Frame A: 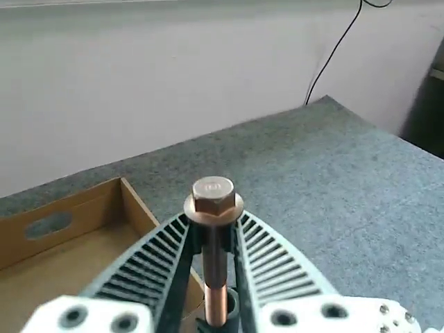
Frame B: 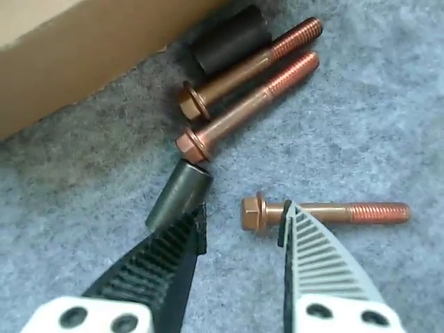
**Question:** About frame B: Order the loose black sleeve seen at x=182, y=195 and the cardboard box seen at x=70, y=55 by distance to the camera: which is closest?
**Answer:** It looks like the cardboard box is nearer.

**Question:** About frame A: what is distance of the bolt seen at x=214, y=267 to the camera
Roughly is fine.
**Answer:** Maybe 13 centimeters.

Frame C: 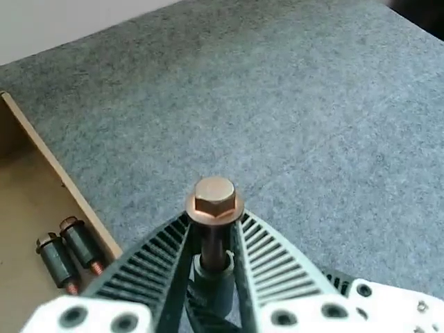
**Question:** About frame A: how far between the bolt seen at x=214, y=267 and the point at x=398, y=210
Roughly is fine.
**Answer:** Straight line: 44 centimeters.

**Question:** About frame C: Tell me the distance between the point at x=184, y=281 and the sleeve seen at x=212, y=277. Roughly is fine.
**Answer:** About 2 centimeters, straight-line.

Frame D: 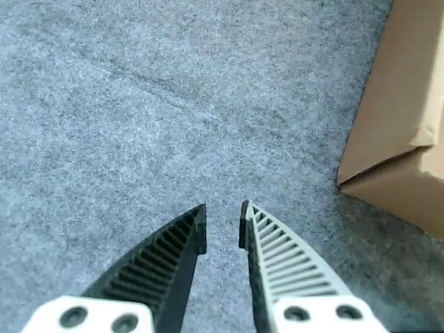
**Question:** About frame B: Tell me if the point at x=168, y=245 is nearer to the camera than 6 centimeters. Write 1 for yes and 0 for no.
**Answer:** 0

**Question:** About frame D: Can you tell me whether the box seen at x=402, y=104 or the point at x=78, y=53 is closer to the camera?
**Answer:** The box seen at x=402, y=104 is closer to the camera.

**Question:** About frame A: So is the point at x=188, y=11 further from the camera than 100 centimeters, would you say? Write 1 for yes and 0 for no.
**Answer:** 0

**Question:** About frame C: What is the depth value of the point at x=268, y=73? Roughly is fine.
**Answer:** 40 centimeters from the camera.

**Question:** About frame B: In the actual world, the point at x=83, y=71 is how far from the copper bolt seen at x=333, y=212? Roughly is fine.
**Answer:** Somewhere around 12 centimeters.

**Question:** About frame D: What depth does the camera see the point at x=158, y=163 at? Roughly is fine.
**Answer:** 16 centimeters or so.

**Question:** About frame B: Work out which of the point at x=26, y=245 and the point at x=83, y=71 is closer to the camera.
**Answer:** Should be the point at x=83, y=71.

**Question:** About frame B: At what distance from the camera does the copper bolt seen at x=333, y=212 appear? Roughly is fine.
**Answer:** It's about 14 centimeters away.

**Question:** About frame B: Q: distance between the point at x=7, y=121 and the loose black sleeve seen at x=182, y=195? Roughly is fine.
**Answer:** Roughly 8 centimeters.

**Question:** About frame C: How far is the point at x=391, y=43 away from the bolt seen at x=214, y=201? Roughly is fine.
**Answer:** Around 48 centimeters, point to point.

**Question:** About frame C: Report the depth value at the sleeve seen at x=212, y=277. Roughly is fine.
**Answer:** About 12 centimeters.

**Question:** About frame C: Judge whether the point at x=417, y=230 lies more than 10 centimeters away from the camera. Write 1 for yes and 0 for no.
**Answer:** 1

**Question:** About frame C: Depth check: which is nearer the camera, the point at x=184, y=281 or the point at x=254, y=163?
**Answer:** The point at x=184, y=281 sits closer.

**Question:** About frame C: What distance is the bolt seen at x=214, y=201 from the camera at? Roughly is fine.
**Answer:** Its depth is about 10 centimeters.

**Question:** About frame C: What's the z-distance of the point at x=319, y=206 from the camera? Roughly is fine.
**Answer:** Around 31 centimeters.

